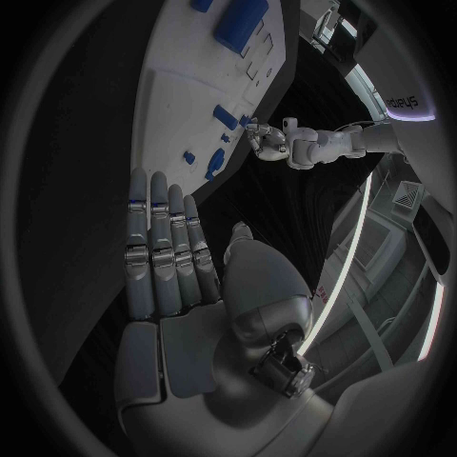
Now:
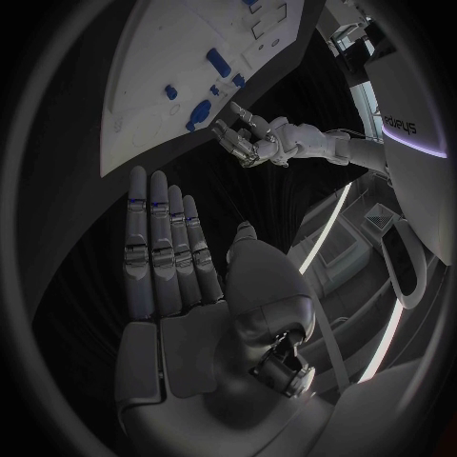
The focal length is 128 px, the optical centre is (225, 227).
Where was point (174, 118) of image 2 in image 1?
[194, 174]
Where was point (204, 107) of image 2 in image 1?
[218, 155]
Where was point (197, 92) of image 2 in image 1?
[210, 147]
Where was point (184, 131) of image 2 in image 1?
[204, 181]
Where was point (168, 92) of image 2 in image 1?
[186, 158]
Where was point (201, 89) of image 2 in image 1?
[213, 142]
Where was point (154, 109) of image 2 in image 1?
[176, 173]
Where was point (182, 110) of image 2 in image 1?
[200, 165]
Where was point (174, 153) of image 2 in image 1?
[198, 202]
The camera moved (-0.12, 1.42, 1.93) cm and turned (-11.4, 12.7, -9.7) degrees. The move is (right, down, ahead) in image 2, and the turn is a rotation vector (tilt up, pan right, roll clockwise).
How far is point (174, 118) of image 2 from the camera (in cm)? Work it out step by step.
Same point in image 1: (194, 174)
Lens distortion: too large to triangulate
Depth: about 21.2 cm
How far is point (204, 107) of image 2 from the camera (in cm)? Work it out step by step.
Same point in image 1: (218, 155)
Lens distortion: too large to triangulate
Depth: about 24.7 cm
